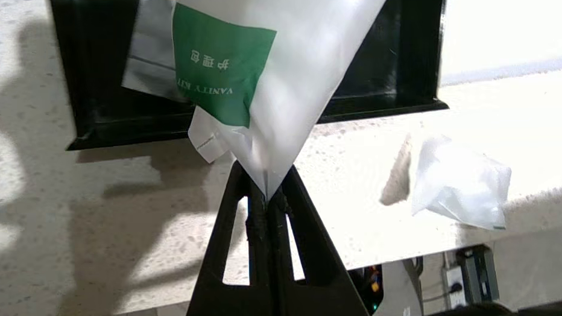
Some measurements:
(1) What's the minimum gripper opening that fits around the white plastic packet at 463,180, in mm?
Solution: 63 millimeters.
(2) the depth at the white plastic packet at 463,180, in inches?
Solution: 10.3 inches.
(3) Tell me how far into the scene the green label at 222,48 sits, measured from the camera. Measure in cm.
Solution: 8.4 centimeters.
